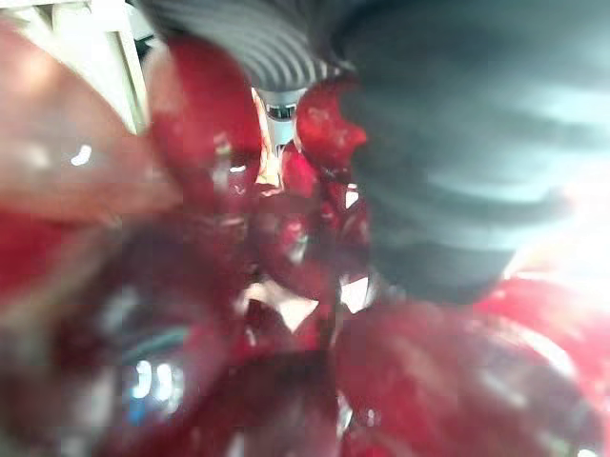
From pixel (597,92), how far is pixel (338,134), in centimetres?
5.3 cm
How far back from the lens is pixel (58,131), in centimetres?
6.9 cm
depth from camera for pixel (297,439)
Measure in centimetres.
6.1 cm
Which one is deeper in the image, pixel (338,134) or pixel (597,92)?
Pixel (338,134)
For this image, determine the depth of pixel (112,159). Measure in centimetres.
7.3 cm
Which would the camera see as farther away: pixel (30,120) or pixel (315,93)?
Pixel (315,93)
